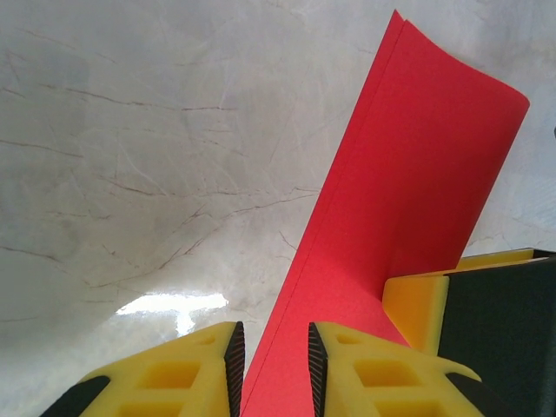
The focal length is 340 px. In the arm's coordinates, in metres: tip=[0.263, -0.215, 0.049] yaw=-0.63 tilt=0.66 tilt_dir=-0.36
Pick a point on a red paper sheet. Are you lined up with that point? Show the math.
Red paper sheet: pixel (433, 126)
Spot straight below the gripper: (218, 290)
Error right in the picture ≈ 0.113 m
Error up in the picture ≈ 0.052 m
Picture right, in the arm's axes = (cos(yaw), sin(yaw)) = (cos(-0.63), sin(-0.63)) = (0.808, -0.589)
Picture up, in the arm's axes = (-sin(yaw), cos(yaw)) = (0.589, 0.808)
Move = error right · picture right + error up · picture up = 0.113 · (0.808, -0.589) + 0.052 · (0.589, 0.808) = (0.122, -0.025) m
New position = tip + move = (0.263, -0.215) + (0.122, -0.025) = (0.385, -0.240) m
Distance to move = √(0.122² + (-0.025)²) = 0.125 m
Lined up (within 0.02 m)? 0.125 ≥ 0.02, so no
